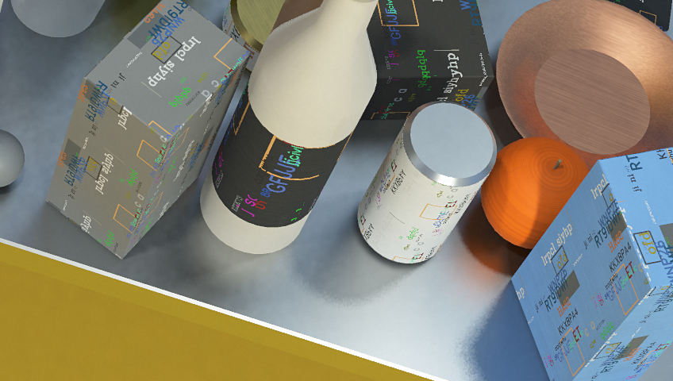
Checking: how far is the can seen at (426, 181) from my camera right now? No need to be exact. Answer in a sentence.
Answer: I'd estimate 147 centimetres.
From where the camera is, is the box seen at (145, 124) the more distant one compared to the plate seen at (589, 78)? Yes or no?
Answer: no
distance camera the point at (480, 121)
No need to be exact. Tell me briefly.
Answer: Maybe 150 centimetres.
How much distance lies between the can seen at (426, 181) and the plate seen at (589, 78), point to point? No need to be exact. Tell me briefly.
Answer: Roughly 27 centimetres in a straight line.
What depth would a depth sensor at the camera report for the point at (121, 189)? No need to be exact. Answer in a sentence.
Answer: I'd say 145 centimetres.
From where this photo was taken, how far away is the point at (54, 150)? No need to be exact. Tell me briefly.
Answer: 154 centimetres.
